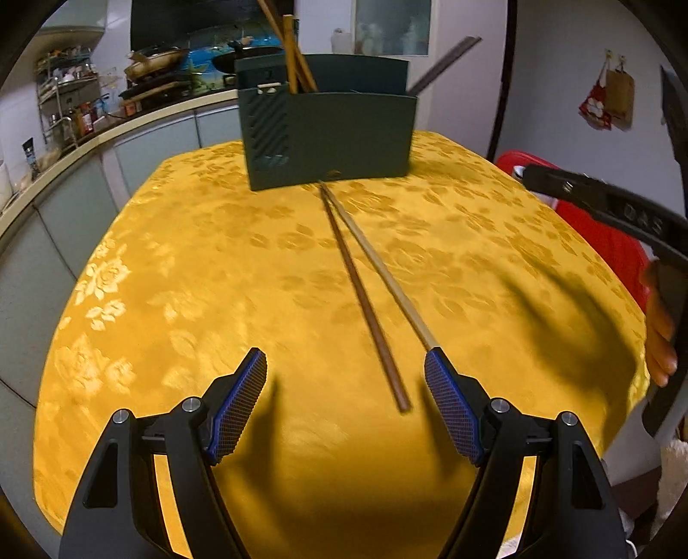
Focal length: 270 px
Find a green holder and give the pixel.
(x=336, y=138)
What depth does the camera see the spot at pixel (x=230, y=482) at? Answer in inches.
3.7 inches
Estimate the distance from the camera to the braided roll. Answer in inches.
I don't see the braided roll anywhere in the frame.
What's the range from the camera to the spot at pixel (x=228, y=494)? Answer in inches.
3.5 inches
